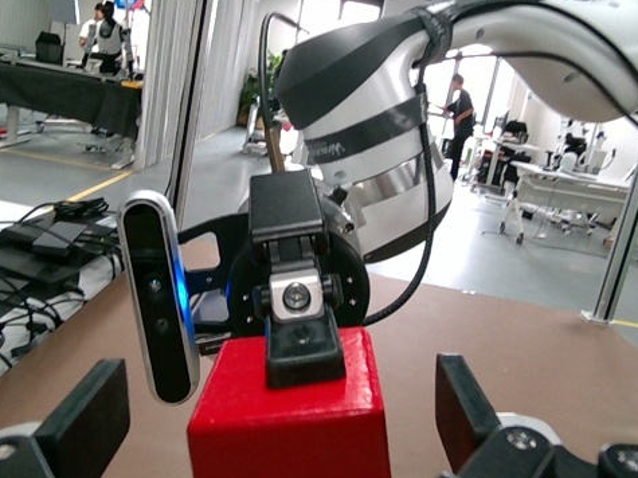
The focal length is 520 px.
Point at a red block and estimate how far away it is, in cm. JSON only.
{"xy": [254, 435], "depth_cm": 16.7}
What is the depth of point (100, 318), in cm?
92.4
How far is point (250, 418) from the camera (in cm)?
16.9
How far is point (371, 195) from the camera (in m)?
0.389
